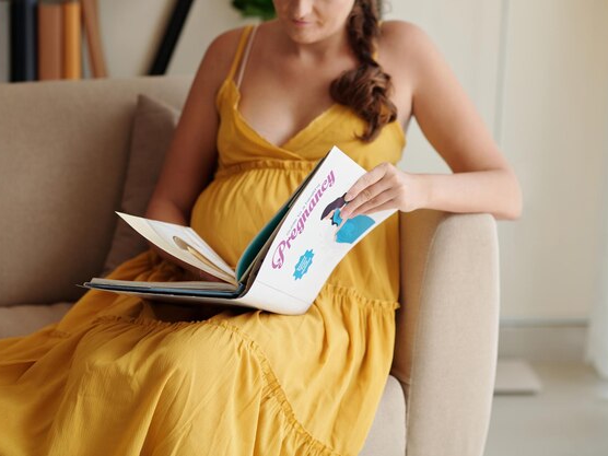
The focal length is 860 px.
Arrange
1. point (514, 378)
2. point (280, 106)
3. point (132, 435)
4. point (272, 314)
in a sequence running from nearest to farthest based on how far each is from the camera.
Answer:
point (132, 435) < point (272, 314) < point (280, 106) < point (514, 378)

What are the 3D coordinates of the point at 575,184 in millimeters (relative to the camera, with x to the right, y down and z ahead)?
(839, -135, 2676)

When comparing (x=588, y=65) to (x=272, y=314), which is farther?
(x=588, y=65)

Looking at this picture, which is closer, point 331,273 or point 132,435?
point 132,435

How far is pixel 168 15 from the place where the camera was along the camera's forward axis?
289cm

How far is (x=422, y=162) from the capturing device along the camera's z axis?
2.69 metres

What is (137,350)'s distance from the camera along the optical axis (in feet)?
4.26

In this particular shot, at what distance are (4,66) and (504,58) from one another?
159 centimetres

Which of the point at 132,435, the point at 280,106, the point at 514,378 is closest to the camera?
the point at 132,435

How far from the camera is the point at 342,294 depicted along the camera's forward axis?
1547mm

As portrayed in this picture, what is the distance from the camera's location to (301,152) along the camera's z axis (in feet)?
5.43

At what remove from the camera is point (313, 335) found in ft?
4.68

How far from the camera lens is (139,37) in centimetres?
291

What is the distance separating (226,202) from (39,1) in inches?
63.1

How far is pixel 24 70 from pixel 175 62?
0.49 metres

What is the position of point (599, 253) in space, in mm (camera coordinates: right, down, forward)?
(870, 74, 2548)

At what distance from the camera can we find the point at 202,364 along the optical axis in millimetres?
1254

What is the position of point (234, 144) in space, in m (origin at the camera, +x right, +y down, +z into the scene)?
(-0.14, -0.16, 1.71)

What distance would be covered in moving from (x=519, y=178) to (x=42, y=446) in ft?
6.01

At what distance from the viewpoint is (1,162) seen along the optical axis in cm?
198

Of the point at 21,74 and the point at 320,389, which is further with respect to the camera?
the point at 21,74

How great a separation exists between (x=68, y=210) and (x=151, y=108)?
30 centimetres

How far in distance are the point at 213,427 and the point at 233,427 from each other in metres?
0.03
